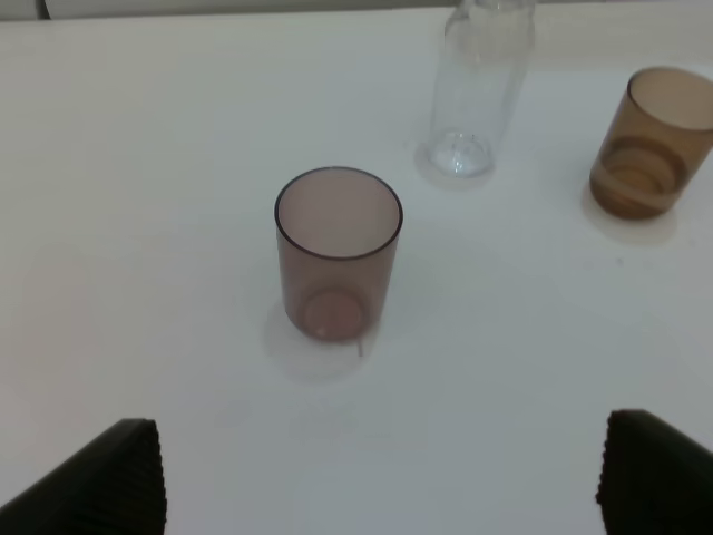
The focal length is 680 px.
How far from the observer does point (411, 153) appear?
1.702 feet

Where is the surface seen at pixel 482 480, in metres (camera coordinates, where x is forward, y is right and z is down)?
(0.352, 0.066, 0.112)

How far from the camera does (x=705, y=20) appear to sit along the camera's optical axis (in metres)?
0.68

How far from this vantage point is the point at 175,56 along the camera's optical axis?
581 millimetres

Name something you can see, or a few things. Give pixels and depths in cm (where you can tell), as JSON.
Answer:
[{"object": "bottle", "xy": [479, 84], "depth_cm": 44.8}, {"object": "pinkish cup", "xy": [338, 253]}]

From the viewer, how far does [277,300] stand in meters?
0.42

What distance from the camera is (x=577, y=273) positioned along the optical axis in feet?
1.47

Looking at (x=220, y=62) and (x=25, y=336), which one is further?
(x=220, y=62)

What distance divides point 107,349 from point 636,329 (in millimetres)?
317

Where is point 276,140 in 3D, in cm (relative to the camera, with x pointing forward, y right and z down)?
(51.7, -6.0, -9.3)

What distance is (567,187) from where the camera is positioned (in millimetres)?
504

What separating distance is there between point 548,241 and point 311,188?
0.618 feet

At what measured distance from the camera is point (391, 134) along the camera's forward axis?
0.53 meters

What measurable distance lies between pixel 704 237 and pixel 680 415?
15.2cm

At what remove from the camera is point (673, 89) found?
45.3 centimetres

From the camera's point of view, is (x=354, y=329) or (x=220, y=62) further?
(x=220, y=62)

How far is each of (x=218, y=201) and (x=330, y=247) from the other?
117 mm
